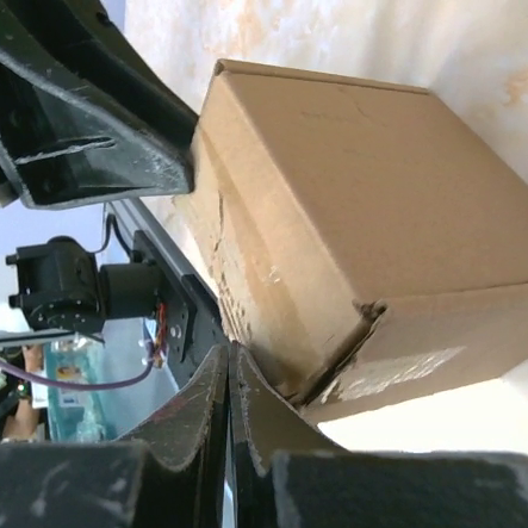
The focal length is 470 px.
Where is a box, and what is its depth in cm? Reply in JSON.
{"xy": [389, 268], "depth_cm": 11.3}
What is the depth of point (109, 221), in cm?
74.7
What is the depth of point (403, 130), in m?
0.167
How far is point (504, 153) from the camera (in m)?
0.175
